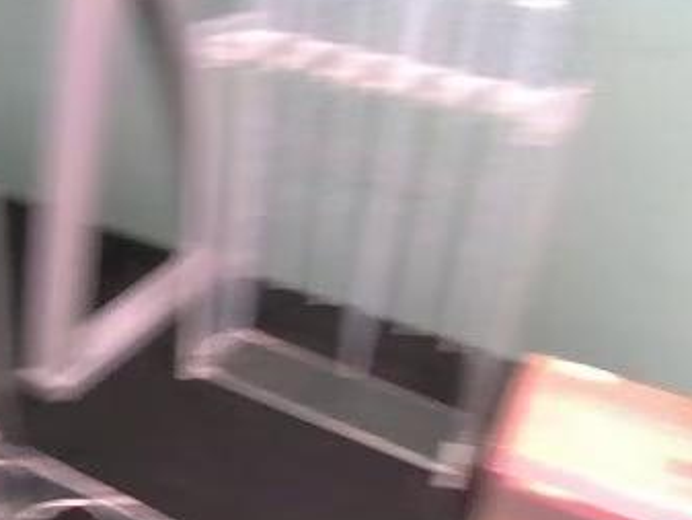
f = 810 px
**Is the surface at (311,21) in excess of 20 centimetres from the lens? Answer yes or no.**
yes

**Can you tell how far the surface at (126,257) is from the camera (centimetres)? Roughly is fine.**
approximately 55 centimetres

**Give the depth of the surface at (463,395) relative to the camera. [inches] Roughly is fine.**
approximately 18 inches

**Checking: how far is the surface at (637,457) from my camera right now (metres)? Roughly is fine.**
approximately 0.35 metres

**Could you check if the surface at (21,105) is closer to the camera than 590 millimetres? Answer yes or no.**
no

